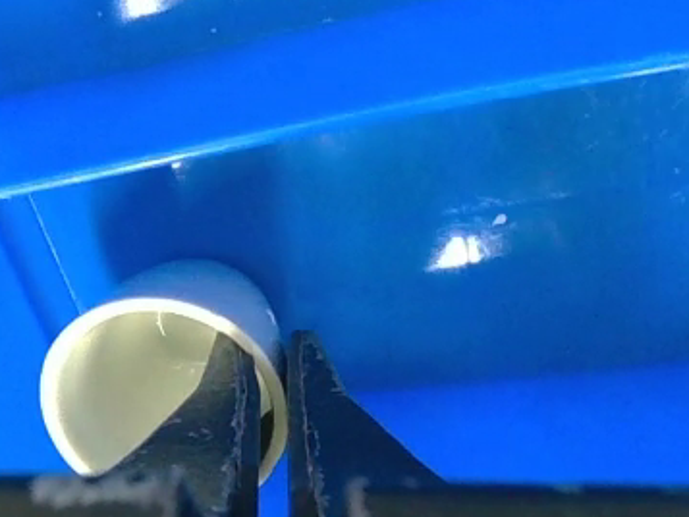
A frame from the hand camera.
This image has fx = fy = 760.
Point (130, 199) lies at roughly 15.5 centimeters from the camera.
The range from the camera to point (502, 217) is 14.9 centimeters.
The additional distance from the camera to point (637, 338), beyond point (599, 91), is 2.3 centimeters.
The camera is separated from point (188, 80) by 12.0 centimeters.
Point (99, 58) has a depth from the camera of 13.9 centimeters.
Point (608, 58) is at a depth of 7.8 centimeters.
